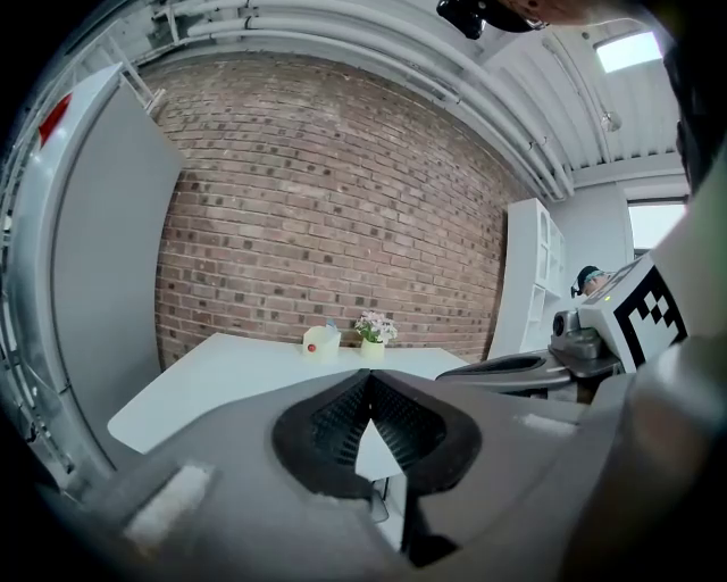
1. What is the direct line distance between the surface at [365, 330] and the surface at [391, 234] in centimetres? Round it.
Approximately 48 cm
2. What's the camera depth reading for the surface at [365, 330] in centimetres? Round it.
Approximately 73 cm
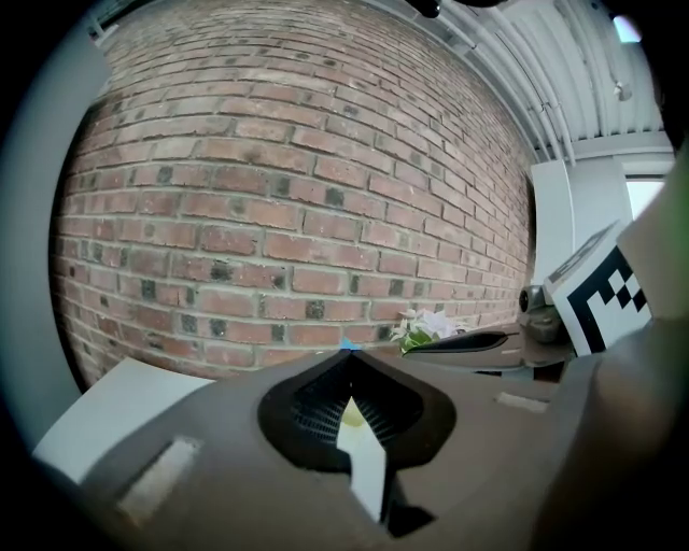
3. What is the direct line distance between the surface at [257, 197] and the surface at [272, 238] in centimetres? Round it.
Approximately 8 cm
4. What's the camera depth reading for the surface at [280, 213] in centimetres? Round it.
Approximately 27 cm
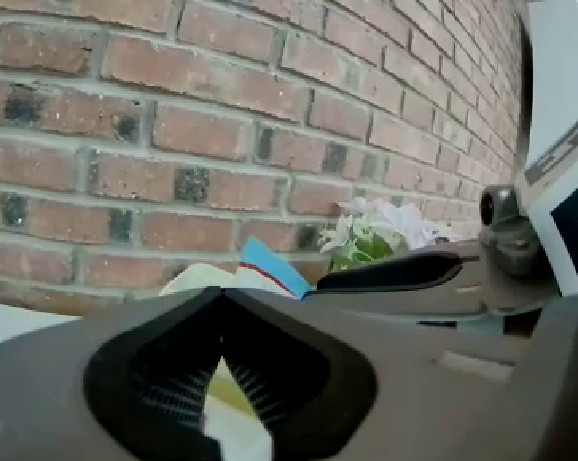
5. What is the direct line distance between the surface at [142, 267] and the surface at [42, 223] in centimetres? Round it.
Approximately 12 cm
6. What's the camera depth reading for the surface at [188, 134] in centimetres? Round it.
Approximately 21 cm
